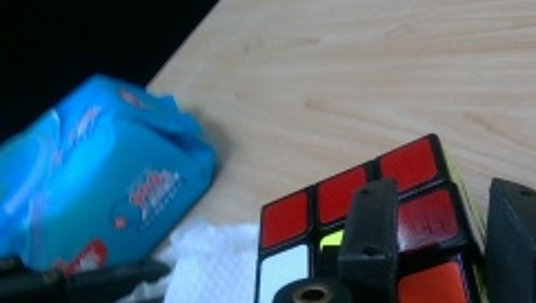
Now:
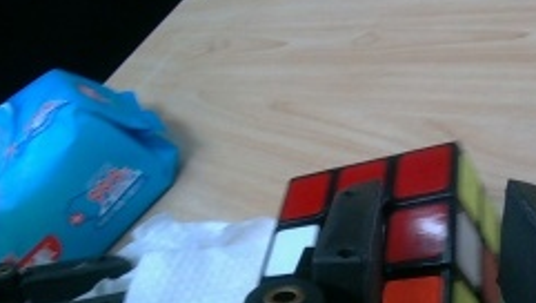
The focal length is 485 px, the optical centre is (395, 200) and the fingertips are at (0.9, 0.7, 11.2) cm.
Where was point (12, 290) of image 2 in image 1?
[58, 295]
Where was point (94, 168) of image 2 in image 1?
[135, 172]
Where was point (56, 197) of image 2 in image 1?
[100, 202]
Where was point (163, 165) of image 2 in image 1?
[201, 168]
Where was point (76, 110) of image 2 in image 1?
[116, 116]
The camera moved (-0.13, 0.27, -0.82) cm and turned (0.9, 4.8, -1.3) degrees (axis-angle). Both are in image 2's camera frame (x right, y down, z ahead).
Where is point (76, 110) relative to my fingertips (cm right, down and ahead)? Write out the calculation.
Same point in image 1: (116, 116)
Lens distortion: small
Without the rotation = (116, 116) rotated by (-0.9, -4.8, 1.3) degrees = (62, 112)
Shift in x = 62 - 76 = -14 px
Pixels from centre = 62 - 395 = -333 px
Depth = (focal length * move right - pixels from centre * move ahead) / shift = (485 * (-0.13) - (-333) * (-0.82)) / (-14) = (-63.05 - 273.06) / (-14) = -336.11 / (-14) = 24.0 cm
Right of the camera = (x - centre x) * depth / focal length = (76 - 395) * 24.0 / 485 = -15.8 cm
Down from the camera = (y - centre y) * depth / focal length = (110 - 200) * 24.0 / 485 = -4.5 cm
Offset = (right, down, depth) - fingertips = (-15.8, -4.5, 24.0) - (0.9, 0.7, 11.2) = (-16.7, -5.2, 12.8) cm
Between the fingers? no
